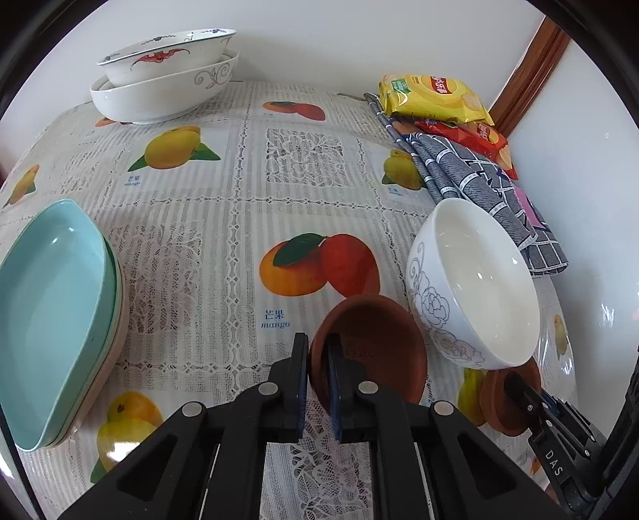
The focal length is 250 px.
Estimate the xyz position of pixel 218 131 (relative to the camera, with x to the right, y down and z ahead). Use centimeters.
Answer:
(-9.8, -14.8, 20.2)

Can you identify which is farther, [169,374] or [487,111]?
[487,111]

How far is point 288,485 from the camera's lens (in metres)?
0.098

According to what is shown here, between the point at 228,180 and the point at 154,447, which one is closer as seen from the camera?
the point at 154,447

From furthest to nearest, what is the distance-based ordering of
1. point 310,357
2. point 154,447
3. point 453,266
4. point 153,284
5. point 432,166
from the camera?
point 432,166 > point 453,266 > point 153,284 > point 310,357 > point 154,447

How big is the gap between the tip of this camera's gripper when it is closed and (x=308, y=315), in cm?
2.2

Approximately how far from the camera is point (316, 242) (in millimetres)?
173

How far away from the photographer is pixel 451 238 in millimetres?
166

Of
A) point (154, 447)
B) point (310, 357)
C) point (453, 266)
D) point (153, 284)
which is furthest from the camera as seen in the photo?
point (453, 266)

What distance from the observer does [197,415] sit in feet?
0.202

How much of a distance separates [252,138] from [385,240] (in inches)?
6.38

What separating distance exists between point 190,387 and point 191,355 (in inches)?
0.70

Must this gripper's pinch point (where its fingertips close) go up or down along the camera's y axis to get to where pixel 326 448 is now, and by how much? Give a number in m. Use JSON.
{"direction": "down", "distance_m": 0.059}

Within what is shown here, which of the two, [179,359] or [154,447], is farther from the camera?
[179,359]

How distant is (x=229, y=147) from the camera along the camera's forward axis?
19.7cm

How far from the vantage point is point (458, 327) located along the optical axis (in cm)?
10.6

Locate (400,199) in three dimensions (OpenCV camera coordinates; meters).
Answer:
(0.084, -0.079, 0.225)

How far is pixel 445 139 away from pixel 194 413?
1.171 ft

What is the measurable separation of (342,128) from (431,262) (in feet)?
0.780

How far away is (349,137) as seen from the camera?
0.809ft

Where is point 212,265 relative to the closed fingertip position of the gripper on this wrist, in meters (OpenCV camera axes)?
(-0.064, -0.043, 0.015)

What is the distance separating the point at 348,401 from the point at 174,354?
0.327 feet

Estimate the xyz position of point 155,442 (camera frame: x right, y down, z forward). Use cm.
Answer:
(-4.5, 4.7, 4.7)

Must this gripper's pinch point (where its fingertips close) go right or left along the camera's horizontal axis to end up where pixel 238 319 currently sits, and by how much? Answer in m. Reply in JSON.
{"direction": "left", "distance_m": 0.044}

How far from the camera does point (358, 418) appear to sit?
68mm

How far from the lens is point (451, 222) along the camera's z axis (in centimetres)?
15.7

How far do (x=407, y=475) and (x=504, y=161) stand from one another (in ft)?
1.501
